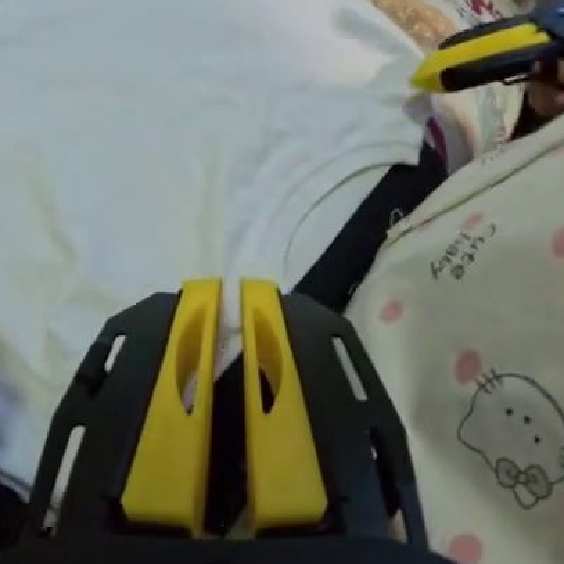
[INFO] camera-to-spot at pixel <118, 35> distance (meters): 0.29
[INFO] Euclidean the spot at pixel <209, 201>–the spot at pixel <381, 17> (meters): 0.49
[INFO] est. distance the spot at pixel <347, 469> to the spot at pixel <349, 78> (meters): 0.43
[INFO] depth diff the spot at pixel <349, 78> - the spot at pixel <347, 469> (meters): 0.34
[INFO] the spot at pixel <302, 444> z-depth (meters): 0.07
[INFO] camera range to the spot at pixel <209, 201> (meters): 0.28
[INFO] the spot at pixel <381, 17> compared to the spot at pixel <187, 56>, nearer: spot at pixel <187, 56>
